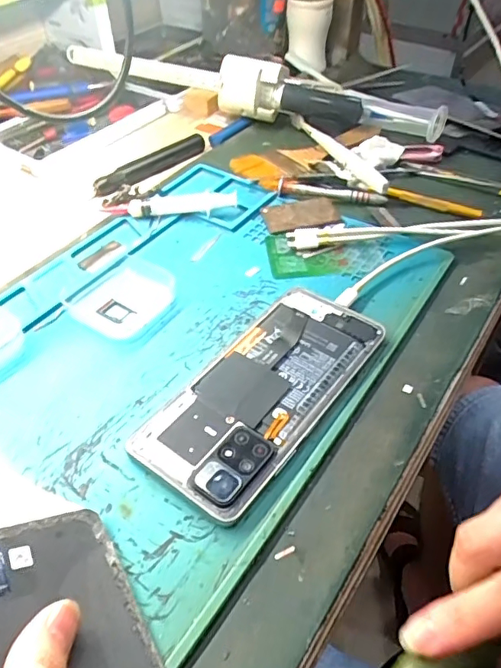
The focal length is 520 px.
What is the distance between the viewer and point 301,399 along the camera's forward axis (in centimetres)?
29.1

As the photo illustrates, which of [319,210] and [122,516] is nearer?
[122,516]

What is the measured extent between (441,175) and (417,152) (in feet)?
0.123

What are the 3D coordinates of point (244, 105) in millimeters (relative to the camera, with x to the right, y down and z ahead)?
(-7, -234, 534)

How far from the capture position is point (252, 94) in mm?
528

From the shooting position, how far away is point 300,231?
40.2 centimetres

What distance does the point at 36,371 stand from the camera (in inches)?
12.35

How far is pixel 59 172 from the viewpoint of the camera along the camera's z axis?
0.491 meters

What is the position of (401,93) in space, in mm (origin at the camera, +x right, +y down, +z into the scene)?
(165, -262, 568)

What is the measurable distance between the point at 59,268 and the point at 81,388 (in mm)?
118

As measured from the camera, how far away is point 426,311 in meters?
0.351

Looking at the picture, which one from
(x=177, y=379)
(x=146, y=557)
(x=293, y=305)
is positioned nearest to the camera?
(x=146, y=557)

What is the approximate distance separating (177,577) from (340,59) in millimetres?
641

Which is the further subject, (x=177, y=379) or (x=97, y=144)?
(x=97, y=144)

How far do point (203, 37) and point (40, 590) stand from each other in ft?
2.217

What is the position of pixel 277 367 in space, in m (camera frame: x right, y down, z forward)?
(0.016, 0.020, 0.307)

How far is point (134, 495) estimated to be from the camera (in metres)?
0.263

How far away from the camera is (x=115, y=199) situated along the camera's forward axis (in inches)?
18.09

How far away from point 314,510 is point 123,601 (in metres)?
0.097

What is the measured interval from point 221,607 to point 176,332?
0.169m

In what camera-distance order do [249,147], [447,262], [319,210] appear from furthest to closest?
[249,147] > [319,210] > [447,262]

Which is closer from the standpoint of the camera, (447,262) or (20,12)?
(447,262)

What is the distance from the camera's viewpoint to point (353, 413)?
11.65 inches
